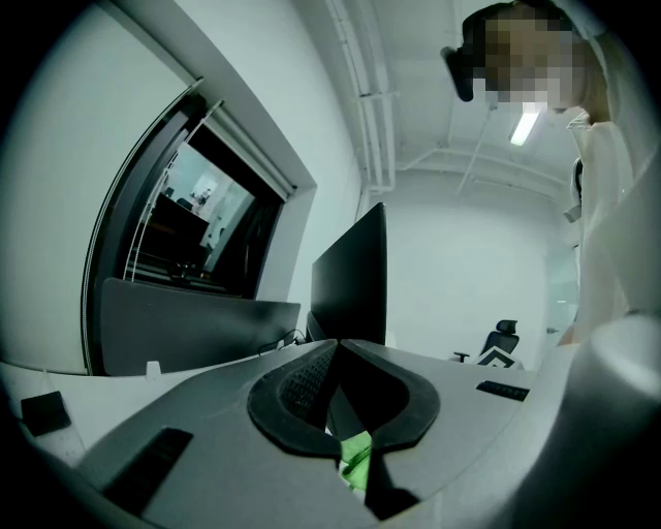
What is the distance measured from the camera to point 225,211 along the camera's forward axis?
37.48 inches

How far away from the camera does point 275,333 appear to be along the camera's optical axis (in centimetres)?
68.9

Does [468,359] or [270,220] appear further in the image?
[468,359]

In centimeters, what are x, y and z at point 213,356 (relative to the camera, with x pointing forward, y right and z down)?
(39.4, -40.4, 31.3)

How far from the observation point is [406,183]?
2345mm

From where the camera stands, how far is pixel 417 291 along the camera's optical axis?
1.91 meters

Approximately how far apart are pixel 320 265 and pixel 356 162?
190.4 cm

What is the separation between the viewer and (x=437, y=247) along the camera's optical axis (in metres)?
1.97

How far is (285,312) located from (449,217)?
2.53 metres

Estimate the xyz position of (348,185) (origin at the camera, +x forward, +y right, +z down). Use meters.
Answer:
(1.633, 0.150, -0.865)

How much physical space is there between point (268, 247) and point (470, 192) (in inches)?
120.58

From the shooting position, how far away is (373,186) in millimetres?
2155

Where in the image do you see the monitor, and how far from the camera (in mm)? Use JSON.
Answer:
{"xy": [351, 278], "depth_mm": 237}

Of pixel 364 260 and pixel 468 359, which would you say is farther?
pixel 468 359

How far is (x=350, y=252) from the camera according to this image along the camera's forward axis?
0.25 meters

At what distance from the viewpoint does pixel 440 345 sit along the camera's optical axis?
164.9 centimetres

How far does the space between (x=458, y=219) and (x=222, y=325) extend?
2.84 meters

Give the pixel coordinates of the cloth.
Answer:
[355, 460]

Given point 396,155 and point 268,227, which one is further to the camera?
point 396,155
